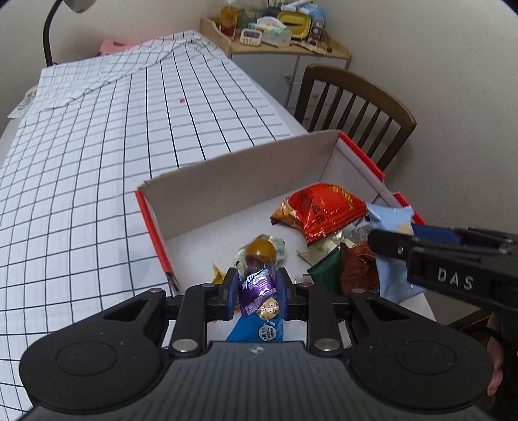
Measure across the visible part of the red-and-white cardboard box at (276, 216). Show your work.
Actual span: about 17.0 cm
Edge pixels: (256, 146), (295, 278)
Apparent span = sqrt((295 - 256)^2 + (278 - 146)^2) = 138 px
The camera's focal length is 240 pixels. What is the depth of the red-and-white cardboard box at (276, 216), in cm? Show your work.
Depth = focal length * actual span / apparent span = 240 * 17.0 / 138 = 29.6 cm
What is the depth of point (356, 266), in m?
0.236
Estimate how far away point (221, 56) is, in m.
0.673
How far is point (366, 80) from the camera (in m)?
0.700
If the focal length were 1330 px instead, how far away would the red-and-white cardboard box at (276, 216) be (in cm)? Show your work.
Depth = focal length * actual span / apparent span = 1330 * 17.0 / 138 = 163.8 cm
